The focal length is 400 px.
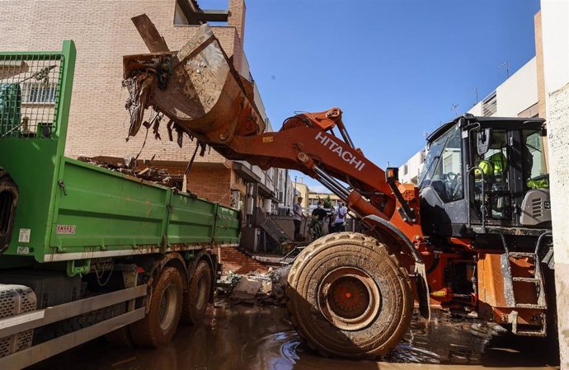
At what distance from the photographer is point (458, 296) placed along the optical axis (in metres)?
5.47

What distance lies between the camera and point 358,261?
511 centimetres

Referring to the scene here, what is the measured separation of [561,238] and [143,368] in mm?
4422

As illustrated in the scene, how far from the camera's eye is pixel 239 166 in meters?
14.6

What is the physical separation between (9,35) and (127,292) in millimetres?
15445

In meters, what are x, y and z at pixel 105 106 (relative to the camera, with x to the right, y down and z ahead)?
(-6.38, -2.79, 14.18)

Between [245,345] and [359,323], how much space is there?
1667 millimetres

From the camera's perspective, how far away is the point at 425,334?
6594mm

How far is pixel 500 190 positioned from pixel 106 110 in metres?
13.0

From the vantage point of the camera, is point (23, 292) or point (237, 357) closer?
point (23, 292)

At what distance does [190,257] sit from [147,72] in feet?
9.21

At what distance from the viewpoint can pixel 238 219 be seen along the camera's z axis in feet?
29.4

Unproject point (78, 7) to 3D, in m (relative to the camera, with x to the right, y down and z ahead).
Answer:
(-7.76, -6.72, 15.02)

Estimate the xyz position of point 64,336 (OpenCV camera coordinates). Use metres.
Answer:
(-1.81, 1.25, 3.28)

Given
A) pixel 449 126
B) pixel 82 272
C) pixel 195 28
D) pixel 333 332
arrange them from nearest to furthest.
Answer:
pixel 82 272, pixel 333 332, pixel 449 126, pixel 195 28

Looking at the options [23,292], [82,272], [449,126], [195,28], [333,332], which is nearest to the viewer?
[23,292]

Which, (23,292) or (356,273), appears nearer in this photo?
(23,292)

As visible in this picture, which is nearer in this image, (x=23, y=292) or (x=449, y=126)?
(x=23, y=292)

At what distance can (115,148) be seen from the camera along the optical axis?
45.6ft

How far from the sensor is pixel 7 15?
15109 millimetres

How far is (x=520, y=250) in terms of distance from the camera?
17.7 feet

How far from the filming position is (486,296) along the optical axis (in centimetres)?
509

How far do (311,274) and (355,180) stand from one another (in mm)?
1836
